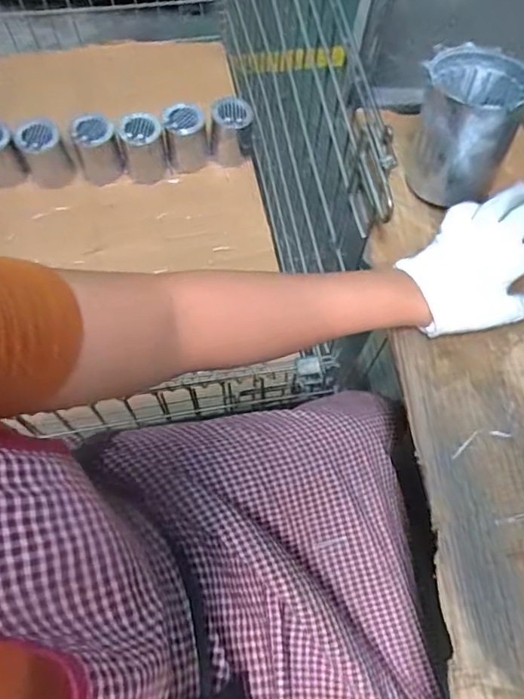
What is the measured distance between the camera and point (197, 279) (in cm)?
42.3

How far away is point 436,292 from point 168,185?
2.903ft

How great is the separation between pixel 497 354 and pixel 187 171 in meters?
0.91

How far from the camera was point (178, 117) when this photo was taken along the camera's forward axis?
3.707 feet

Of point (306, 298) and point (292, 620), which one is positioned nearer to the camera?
point (306, 298)

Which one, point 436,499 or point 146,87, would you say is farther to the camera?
point 146,87

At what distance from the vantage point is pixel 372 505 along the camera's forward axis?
638 mm

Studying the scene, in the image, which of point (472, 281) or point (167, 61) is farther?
point (167, 61)

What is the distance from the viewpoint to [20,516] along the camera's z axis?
26.7 cm

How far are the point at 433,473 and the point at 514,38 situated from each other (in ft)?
1.64

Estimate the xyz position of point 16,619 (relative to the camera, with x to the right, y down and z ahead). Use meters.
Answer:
(-0.108, 0.119, 0.247)

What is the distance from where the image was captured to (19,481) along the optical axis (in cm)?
27.9

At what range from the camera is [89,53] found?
1.26 meters

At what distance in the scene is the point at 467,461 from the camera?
449 mm

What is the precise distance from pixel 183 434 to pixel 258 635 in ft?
0.67

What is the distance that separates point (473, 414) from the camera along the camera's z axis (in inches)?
18.37

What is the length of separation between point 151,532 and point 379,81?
1.739 feet

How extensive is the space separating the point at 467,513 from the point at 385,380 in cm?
60.3

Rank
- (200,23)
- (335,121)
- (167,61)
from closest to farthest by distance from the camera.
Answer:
(335,121) → (167,61) → (200,23)

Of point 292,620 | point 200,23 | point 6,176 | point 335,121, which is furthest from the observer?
point 200,23

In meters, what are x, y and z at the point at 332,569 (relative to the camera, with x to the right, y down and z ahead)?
(0.075, 0.235, 0.586)

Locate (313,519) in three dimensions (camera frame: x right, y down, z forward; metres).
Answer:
(0.056, 0.184, 0.593)

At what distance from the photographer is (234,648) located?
1.572 feet
